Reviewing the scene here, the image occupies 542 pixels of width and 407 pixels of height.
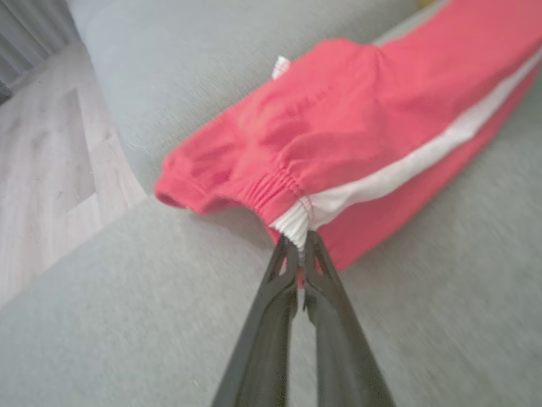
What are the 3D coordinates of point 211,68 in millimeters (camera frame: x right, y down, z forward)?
(-87, -200, 427)

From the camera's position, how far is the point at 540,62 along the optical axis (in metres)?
0.174

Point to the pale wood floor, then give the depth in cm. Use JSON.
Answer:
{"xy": [22, 170], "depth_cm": 138.2}

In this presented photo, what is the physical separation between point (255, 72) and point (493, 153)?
33.7cm

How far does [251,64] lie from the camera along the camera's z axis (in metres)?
0.413

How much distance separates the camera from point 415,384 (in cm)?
10.8

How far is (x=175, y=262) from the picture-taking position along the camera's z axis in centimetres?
20.5

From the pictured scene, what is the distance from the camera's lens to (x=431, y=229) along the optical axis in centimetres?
14.3

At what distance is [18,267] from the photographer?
943mm

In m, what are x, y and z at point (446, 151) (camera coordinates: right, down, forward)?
(0.100, -0.030, 0.149)

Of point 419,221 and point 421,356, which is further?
point 419,221

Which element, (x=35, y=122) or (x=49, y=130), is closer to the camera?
(x=49, y=130)

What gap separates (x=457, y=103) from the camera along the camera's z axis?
15.4 centimetres

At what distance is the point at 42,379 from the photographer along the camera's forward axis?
195 mm

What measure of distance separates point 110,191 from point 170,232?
91.2cm

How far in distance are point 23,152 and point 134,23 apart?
1.257 meters

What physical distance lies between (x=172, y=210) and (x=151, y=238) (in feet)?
0.097

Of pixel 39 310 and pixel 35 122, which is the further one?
pixel 35 122
